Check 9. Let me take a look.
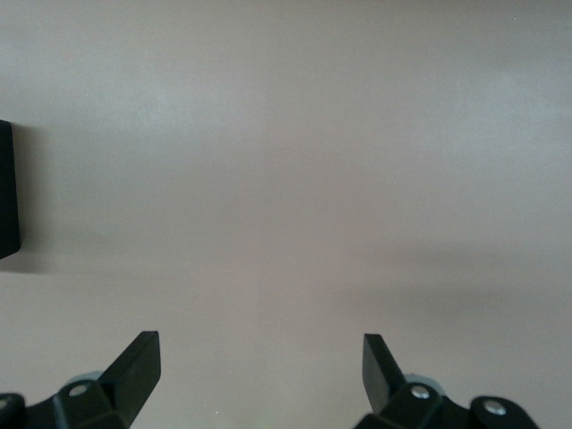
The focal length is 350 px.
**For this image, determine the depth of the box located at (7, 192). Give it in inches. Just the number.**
22.0

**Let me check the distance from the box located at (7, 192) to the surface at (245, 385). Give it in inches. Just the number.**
20.4

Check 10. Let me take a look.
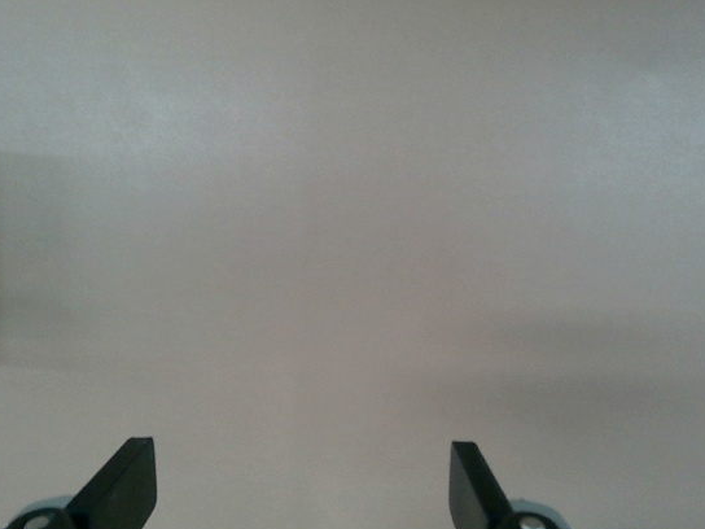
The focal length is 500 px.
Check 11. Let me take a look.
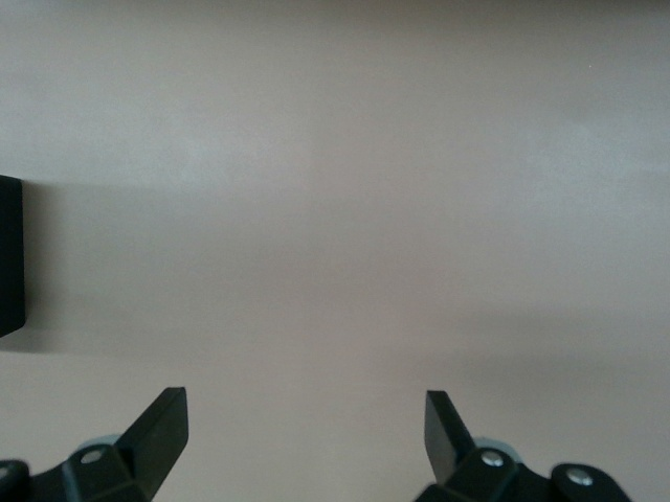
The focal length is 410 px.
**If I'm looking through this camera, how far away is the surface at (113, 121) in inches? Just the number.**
22.2

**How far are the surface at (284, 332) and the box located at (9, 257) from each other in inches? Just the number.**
15.6

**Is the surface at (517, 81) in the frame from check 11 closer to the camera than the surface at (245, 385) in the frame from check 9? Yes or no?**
Yes.

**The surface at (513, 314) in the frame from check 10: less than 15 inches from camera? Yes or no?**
No.

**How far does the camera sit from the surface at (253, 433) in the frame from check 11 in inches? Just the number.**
23.8

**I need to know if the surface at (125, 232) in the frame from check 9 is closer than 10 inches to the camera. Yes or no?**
No.

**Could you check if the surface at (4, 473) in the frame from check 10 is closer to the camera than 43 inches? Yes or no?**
Yes.

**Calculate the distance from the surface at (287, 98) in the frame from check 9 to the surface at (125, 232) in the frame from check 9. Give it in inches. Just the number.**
13.8

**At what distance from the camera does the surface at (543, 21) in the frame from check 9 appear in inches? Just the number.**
19.9

